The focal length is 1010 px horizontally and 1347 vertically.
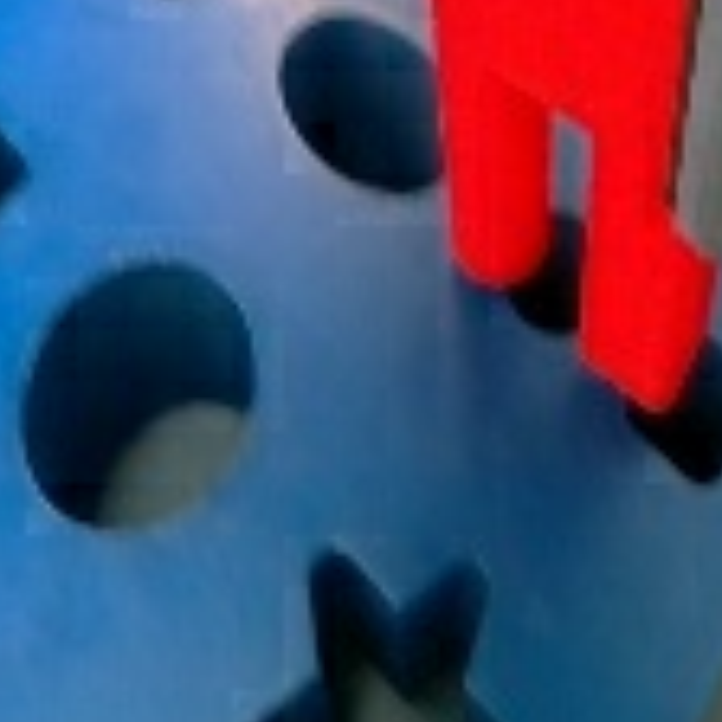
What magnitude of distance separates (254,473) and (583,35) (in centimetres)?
9.3

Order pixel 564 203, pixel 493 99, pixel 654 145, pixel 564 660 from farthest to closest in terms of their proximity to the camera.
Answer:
pixel 564 203, pixel 564 660, pixel 493 99, pixel 654 145

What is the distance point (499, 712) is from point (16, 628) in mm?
83

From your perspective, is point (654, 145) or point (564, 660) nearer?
point (654, 145)

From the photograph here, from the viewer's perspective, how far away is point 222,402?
24.7 centimetres

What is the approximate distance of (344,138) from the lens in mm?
258

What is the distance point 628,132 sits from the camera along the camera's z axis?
13.3 centimetres

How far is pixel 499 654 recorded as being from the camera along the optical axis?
6.94 inches

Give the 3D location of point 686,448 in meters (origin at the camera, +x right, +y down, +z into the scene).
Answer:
(0.073, 0.015, 0.220)

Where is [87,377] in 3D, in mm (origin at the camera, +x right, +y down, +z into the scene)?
(-56, 2, 221)

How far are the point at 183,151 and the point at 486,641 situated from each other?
0.100m

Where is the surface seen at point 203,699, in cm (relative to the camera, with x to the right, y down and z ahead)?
(-2.5, 4.2, 17.8)

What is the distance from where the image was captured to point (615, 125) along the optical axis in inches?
5.29

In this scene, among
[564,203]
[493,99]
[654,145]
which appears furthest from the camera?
[564,203]

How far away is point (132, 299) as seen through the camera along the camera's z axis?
8.51 inches

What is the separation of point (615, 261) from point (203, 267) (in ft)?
0.294

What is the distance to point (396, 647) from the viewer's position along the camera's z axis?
195 millimetres

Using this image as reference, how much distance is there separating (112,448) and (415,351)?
8.1 cm

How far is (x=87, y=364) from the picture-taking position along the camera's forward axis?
220 mm

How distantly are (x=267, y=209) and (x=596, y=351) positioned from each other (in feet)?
0.245

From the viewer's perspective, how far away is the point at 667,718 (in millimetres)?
170

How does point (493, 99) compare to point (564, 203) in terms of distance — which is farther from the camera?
point (564, 203)

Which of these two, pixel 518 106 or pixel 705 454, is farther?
pixel 705 454
